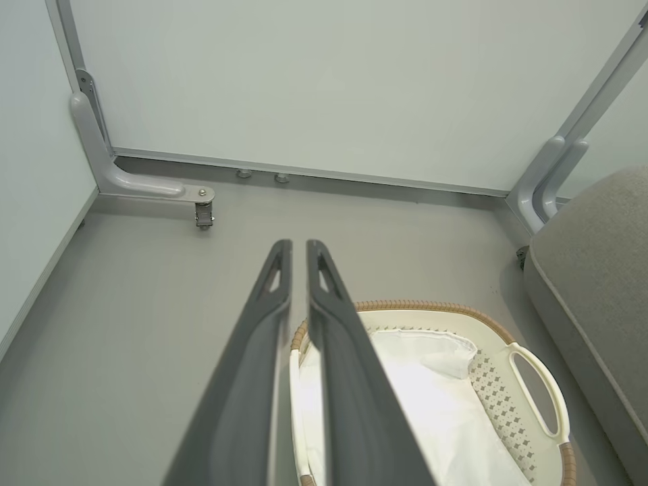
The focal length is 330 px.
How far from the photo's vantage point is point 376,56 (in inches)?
22.56

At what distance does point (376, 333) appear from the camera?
46.7 cm

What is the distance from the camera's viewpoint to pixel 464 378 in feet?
1.645

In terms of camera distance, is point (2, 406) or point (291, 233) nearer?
point (2, 406)

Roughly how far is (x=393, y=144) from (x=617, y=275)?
42.7 centimetres

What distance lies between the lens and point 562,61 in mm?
619

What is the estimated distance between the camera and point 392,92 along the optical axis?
0.624 meters

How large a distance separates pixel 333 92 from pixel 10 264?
1.852 ft

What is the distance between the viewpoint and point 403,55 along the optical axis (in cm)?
57.8

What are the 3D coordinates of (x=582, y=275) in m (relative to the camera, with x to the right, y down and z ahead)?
(0.393, 0.048, 0.532)

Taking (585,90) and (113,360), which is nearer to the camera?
(113,360)

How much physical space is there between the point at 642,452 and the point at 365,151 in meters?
0.628

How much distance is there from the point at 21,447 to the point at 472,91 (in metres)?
0.895

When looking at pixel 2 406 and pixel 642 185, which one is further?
pixel 642 185

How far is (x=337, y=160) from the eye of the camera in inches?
28.33

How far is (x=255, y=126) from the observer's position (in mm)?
640

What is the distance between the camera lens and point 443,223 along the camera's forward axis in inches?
32.46

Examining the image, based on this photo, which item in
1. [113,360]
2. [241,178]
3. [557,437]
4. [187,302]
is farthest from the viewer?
[241,178]

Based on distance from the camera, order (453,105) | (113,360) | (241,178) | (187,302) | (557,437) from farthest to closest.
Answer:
(241,178)
(453,105)
(187,302)
(113,360)
(557,437)

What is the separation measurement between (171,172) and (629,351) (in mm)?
868

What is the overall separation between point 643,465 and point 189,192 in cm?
78.9

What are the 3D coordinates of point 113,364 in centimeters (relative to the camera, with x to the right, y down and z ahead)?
(-30.2, 17.5, 44.5)

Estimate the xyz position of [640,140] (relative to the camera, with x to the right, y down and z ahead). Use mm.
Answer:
(712, -231, 772)
